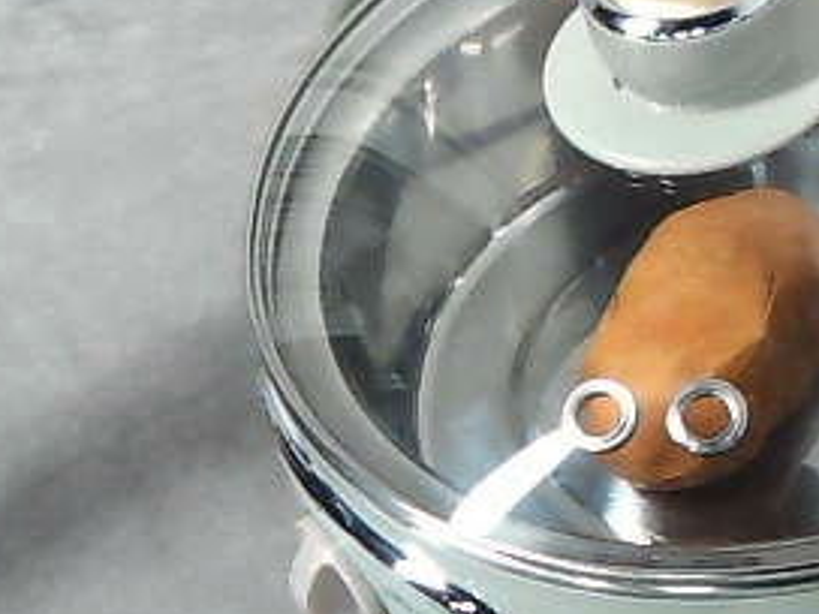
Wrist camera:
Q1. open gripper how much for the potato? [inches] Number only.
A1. 2.3

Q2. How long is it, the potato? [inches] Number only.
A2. 3.6

